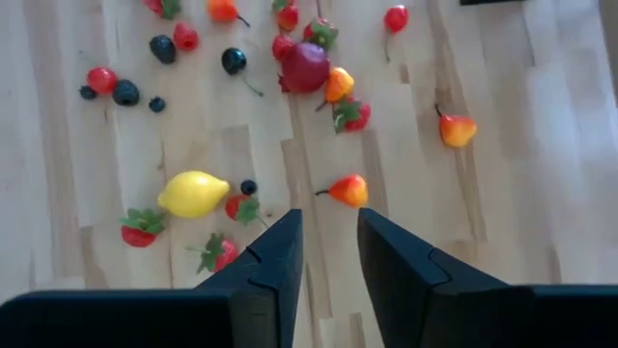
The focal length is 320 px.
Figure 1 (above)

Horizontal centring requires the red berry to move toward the right.
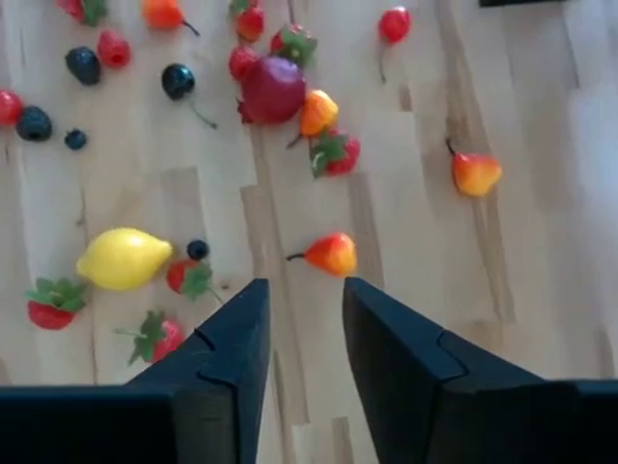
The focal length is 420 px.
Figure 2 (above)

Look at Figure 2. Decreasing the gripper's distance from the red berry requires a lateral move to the left.
